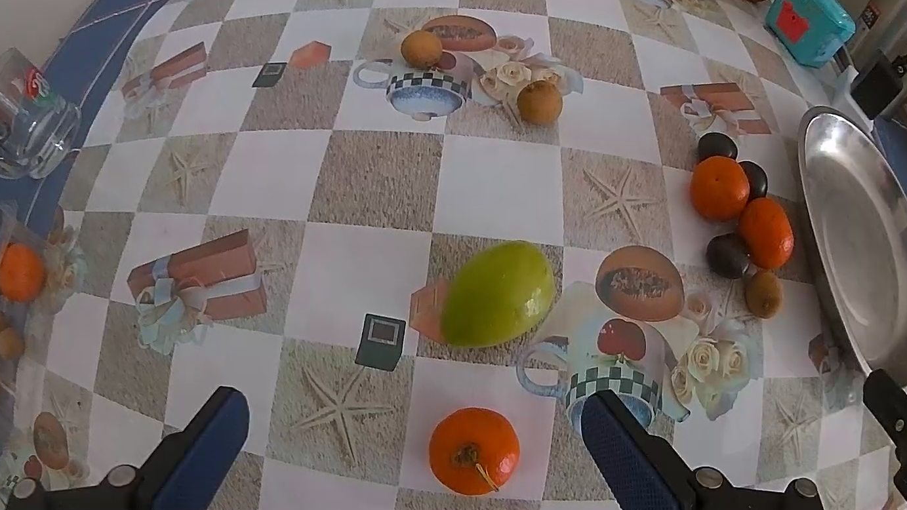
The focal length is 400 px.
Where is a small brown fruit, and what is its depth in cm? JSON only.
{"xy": [541, 101], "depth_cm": 20.0}
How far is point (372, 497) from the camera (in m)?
0.165
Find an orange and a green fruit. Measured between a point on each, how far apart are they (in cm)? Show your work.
Orange: pixel (719, 187), depth ~ 16.9 cm
Green fruit: pixel (501, 291), depth ~ 15.5 cm
Offset in the image plane ~ 14.3 cm
Depth offset = 16.9 - 15.5 = 1.4 cm
Total distance = sqrt(offset in the image plane**2 + depth offset**2) = sqrt(14.3**2 + 1.4**2) = 14.4 cm
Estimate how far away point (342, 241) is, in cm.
20.5
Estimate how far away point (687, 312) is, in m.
0.177
